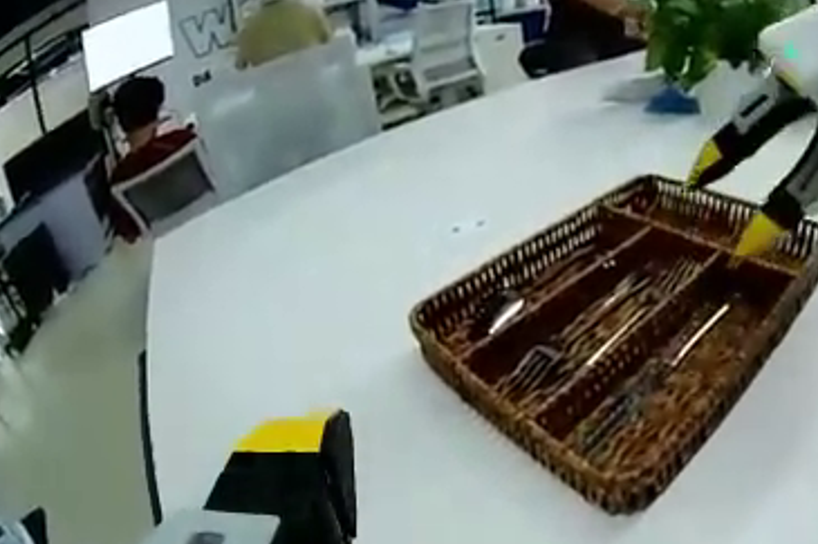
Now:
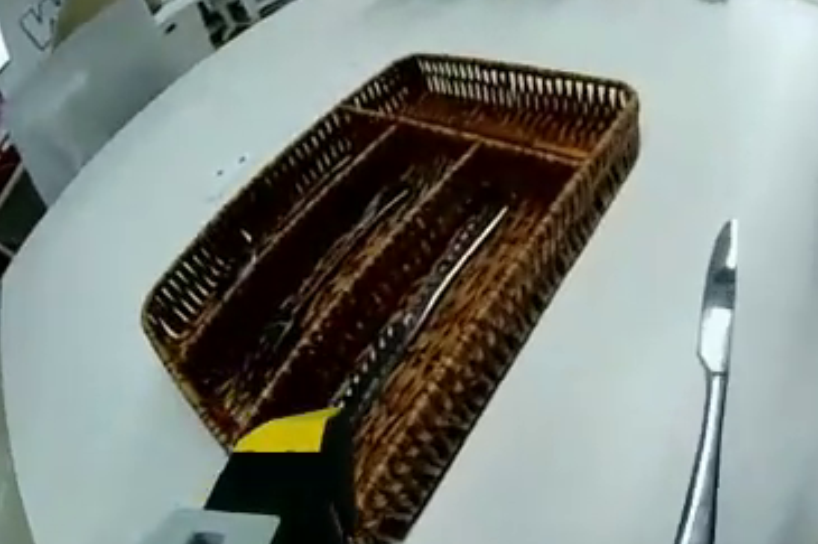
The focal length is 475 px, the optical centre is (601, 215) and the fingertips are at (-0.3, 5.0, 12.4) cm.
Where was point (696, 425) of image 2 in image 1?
out of view
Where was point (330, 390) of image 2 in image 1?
[597, 402]
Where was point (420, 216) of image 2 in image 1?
[677, 295]
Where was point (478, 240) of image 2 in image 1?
[713, 319]
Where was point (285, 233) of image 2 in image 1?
[566, 287]
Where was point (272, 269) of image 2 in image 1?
[548, 313]
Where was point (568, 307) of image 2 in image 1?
[772, 374]
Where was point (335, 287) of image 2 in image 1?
[598, 335]
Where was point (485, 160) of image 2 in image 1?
[722, 264]
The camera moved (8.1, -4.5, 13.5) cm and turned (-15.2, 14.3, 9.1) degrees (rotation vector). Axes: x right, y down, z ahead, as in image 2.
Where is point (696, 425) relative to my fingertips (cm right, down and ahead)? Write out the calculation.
Same point in image 1: out of view, so can't triangulate
Estimated depth ≈ 22.1 cm
Right of the camera ≈ 4.8 cm
Down from the camera ≈ 10.7 cm
From the fingertips = (right, down, depth) - fingertips = (4.8, 10.7, 22.1) - (-0.3, 5.0, 12.4) = (5.1, 5.7, 9.7) cm
Between the fingers? no
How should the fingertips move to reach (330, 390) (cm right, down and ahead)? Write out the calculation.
Same point in image 1: (597, 402)
Lens distortion: too large to triangulate
Estimated depth ≈ 23.0 cm
Right of the camera ≈ -15.8 cm
Down from the camera ≈ 10.2 cm
From the fingertips = (right, down, depth) - fingertips = (-15.8, 10.2, 23.0) - (-0.3, 5.0, 12.4) = (-15.5, 5.2, 10.6) cm
Between the fingers? no
